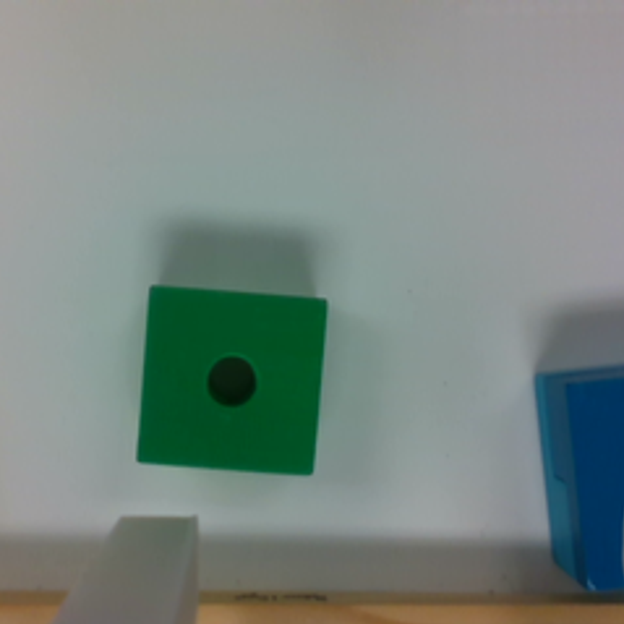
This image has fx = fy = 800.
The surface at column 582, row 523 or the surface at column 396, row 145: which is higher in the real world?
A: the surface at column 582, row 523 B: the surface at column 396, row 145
A: the surface at column 582, row 523
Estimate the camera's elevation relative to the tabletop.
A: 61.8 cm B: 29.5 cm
B: 29.5 cm
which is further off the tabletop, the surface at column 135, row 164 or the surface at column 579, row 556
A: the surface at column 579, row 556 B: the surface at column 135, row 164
A: the surface at column 579, row 556
